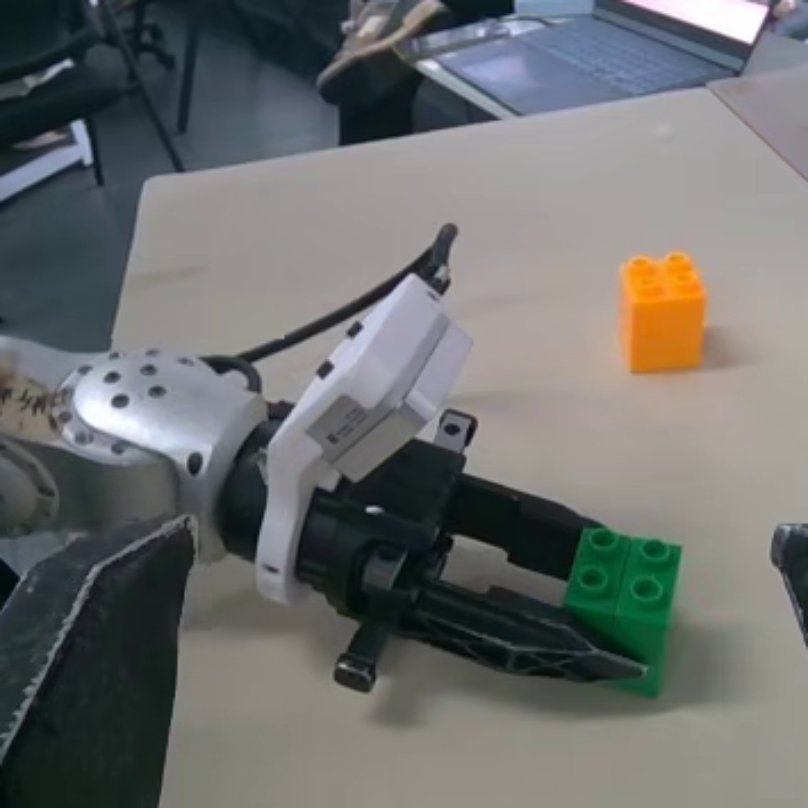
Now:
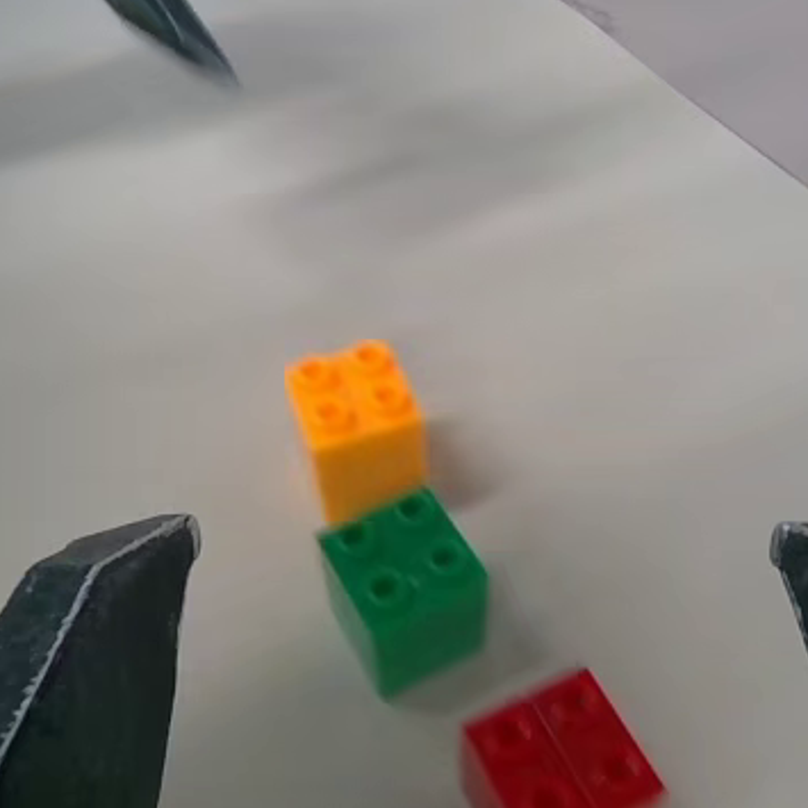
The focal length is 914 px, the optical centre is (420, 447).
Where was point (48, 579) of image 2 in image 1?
on the gripper
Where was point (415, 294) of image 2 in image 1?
[760, 743]
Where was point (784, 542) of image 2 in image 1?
on the gripper
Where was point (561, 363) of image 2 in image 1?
out of view
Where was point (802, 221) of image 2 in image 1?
out of view
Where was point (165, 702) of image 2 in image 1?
on the gripper
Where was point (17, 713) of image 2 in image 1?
on the gripper
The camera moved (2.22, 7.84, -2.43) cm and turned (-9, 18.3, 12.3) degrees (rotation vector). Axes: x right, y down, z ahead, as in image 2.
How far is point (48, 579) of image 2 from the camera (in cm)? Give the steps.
Same point in image 1: it moves with the camera, so can't triangulate
Depth ≈ 7.5 cm
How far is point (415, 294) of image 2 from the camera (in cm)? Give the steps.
Same point in image 1: (760, 743)
Lens distortion: small
Without the rotation = (760, 743) rotated by (9, -18.3, -12.3) degrees = (484, 535)
Shift in y = 535 - 294 = 241 px
Pixels from centre = 535 - 447 = 88 px
Depth = (focal length · move down - pixels from centre · move ahead) / shift = (914 · 7.84 - 88 · (-2.43)) / 241 = (7165.76 - (-213.84)) / 241 = 7379.6 / 241 = 30.6 cm
